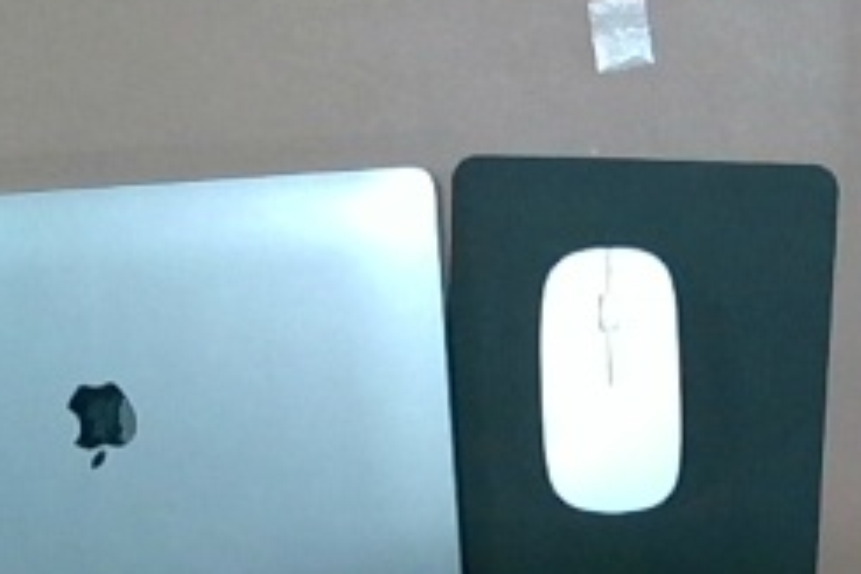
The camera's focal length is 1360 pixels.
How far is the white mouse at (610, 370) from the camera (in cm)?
58.7
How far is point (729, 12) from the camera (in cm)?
56.2
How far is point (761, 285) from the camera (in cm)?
57.4
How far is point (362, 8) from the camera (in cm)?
57.4
